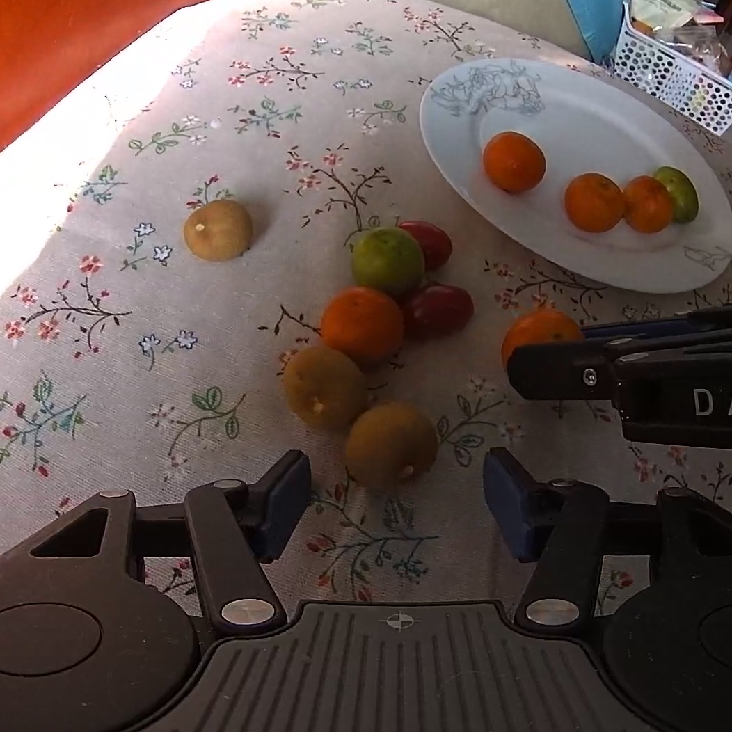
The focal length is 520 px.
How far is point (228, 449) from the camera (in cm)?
16.7
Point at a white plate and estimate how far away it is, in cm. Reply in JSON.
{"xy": [588, 126], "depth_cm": 30.9}
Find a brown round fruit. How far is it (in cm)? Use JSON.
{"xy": [325, 383], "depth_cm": 16.5}
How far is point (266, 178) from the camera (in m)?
0.24
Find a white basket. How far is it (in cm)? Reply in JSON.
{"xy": [642, 60], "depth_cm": 103.1}
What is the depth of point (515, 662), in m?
0.05
